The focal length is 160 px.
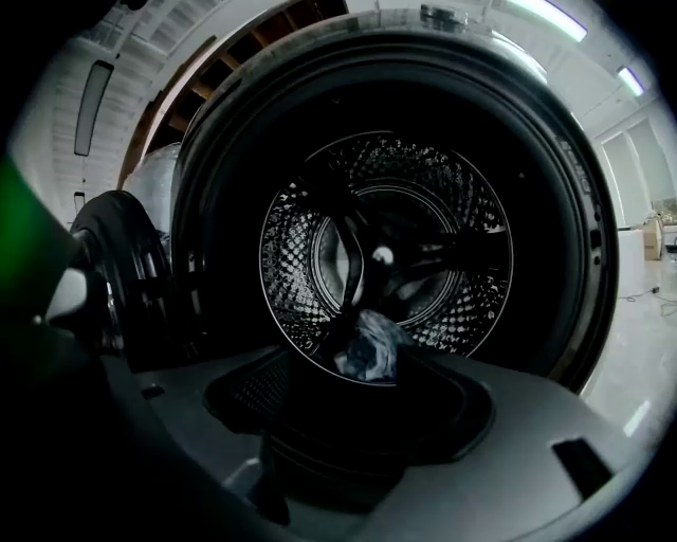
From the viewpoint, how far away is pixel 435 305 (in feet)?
1.586

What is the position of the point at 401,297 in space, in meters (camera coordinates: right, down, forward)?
(0.196, 0.092, 0.514)

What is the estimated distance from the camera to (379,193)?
499mm

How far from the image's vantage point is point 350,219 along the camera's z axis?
22.08 inches

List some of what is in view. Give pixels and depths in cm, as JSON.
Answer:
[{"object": "perforated drum", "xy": [464, 285], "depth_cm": 40.3}]

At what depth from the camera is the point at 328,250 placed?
582 millimetres

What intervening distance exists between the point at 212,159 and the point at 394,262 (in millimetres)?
518

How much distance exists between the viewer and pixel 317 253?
58.5 centimetres

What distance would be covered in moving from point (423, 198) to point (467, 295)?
0.326 m

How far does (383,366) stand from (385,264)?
1.241 ft

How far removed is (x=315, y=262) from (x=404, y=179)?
0.415 meters

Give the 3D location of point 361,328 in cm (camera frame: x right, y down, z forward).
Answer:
(2.9, 9.3, 24.6)

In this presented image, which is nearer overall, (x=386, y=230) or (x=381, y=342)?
(x=381, y=342)

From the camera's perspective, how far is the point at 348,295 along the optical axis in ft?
1.885

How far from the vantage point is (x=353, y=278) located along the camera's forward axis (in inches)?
22.30

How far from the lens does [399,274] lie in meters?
0.511

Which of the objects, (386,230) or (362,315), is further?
(386,230)
